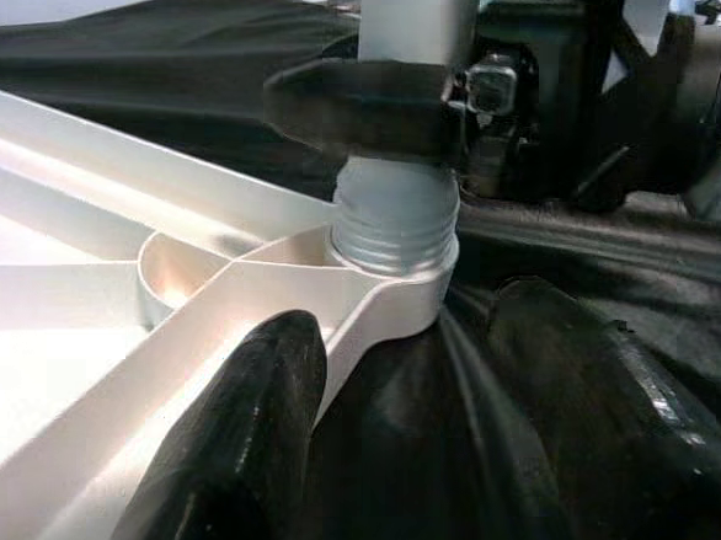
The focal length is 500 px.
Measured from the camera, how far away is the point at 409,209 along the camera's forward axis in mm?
169

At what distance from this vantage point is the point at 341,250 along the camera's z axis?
185 millimetres

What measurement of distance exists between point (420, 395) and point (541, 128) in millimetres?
104

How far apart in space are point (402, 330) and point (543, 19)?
120 millimetres

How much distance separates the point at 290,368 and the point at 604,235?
0.244m

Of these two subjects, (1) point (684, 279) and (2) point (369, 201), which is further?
(1) point (684, 279)

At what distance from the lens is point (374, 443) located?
0.169m

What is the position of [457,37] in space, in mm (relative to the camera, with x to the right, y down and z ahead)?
(27, -65, 138)

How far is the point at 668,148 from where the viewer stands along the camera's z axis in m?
0.127

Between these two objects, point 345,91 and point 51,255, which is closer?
point 345,91

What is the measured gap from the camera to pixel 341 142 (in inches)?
5.60

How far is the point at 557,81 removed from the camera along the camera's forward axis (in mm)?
124

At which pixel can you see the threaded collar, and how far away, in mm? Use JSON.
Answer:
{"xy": [391, 231], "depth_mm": 174}

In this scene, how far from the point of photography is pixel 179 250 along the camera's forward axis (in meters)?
0.189

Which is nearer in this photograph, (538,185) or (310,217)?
(538,185)

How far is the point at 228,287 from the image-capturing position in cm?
16.6

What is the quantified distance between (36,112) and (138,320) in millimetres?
145

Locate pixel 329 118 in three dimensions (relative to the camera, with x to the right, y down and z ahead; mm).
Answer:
(-9, -42, 138)
